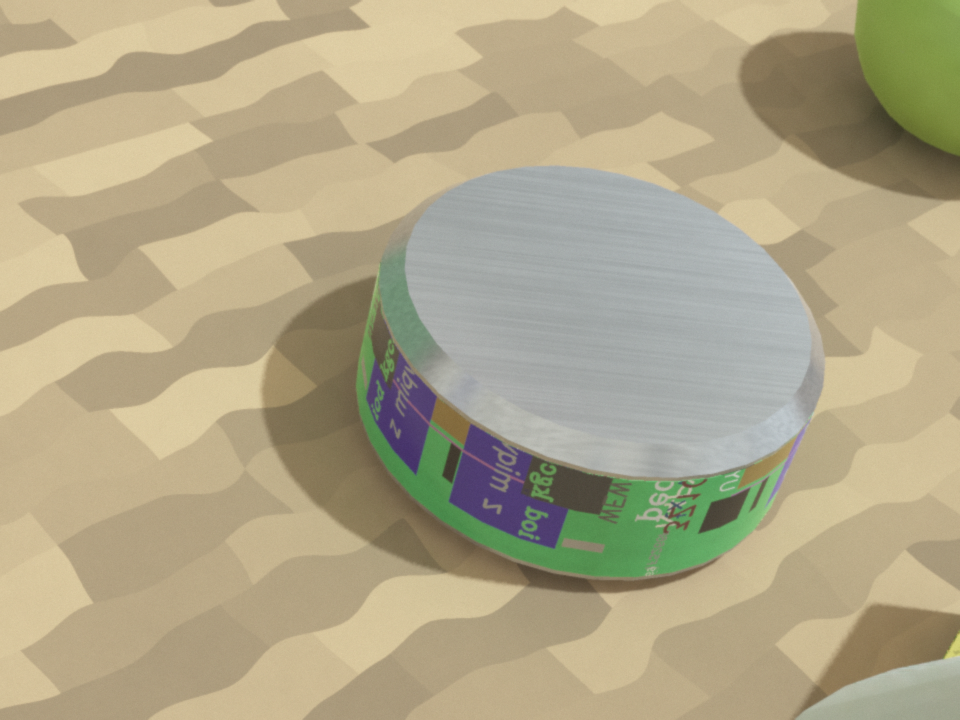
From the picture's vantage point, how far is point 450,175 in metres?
0.408

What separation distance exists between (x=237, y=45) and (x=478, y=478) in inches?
6.36

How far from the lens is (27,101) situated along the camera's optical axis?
0.396 meters

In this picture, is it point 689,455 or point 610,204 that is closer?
point 689,455

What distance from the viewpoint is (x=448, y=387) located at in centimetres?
30.8

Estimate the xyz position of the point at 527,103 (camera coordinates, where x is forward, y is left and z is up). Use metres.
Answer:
(0.436, -0.012, 0.062)

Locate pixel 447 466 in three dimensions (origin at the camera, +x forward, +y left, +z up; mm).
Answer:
(315, 6, -19)

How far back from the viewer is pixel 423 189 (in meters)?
0.402

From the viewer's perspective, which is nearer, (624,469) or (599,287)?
(624,469)

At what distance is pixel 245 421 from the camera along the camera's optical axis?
33.8 centimetres

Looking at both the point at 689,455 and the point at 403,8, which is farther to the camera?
the point at 403,8

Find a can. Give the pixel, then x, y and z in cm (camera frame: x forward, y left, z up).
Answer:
(586,371), at (31.4, -1.9, -0.2)

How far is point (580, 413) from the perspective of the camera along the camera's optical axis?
30.6 centimetres

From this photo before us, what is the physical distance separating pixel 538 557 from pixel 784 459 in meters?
0.048

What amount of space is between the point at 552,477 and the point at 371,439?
0.043 m

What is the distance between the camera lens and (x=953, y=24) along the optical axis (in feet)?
1.371

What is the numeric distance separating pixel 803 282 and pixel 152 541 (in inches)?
6.59

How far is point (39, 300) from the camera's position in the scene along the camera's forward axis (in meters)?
0.351
